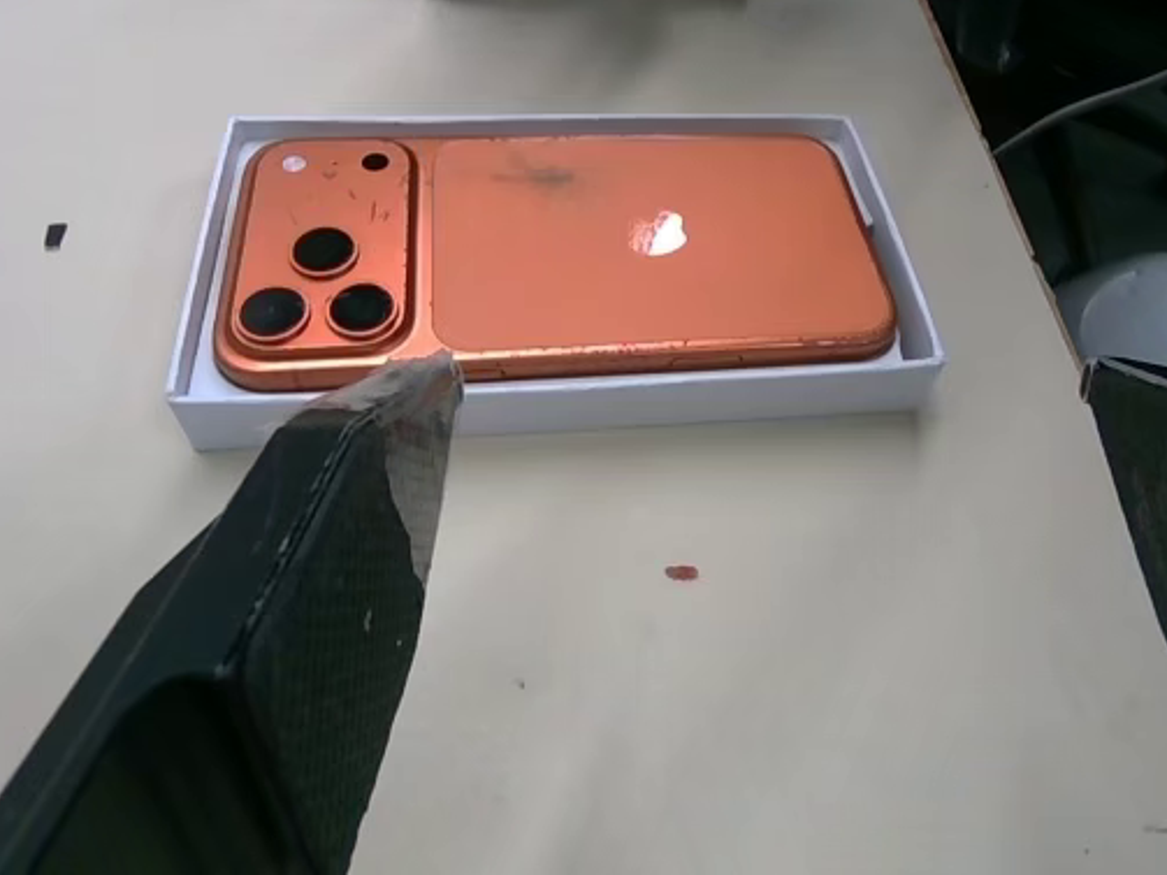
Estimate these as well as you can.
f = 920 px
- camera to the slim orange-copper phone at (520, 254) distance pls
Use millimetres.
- It's roughly 230 millimetres from the lens.
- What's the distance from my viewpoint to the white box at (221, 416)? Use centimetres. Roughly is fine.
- Looks like 20 centimetres.
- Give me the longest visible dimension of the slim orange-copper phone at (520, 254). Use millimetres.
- It comes to about 163 millimetres.
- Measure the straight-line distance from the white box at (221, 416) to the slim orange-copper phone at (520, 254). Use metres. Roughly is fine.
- roughly 0.08 metres
